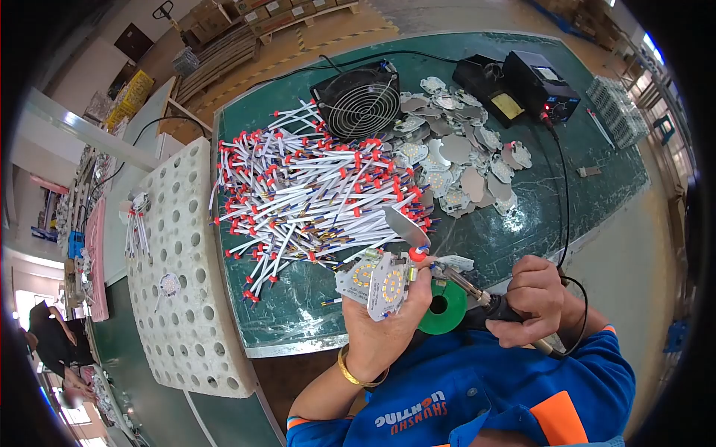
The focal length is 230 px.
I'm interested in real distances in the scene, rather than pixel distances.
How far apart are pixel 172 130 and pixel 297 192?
94.64 inches

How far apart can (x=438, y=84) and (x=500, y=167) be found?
0.678 feet

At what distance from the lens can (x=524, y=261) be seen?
168 millimetres

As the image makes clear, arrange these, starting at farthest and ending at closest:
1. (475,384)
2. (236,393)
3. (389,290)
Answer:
(236,393)
(475,384)
(389,290)

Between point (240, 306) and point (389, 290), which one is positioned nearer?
point (389, 290)

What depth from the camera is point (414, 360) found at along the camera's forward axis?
326mm

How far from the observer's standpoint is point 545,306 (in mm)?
141

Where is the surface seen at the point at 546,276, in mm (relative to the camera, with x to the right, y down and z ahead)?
(178, 45, 152)

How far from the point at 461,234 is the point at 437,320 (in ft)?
0.458

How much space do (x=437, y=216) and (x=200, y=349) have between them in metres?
0.486

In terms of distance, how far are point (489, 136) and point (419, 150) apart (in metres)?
0.134

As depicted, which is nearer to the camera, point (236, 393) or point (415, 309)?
point (415, 309)

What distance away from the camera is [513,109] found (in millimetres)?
308

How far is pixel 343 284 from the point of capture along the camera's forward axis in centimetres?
16.9

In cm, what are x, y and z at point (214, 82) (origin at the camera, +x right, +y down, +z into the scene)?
(-134.8, -140.6, 158.3)

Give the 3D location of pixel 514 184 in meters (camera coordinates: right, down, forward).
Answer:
(0.267, -0.072, 0.305)

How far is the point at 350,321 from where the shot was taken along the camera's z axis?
0.593 ft

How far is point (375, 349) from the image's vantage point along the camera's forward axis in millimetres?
170

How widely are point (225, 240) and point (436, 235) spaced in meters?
0.373

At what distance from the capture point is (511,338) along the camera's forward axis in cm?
14.5

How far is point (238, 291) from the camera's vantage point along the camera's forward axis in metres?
0.356

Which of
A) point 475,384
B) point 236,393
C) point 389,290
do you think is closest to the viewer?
point 389,290
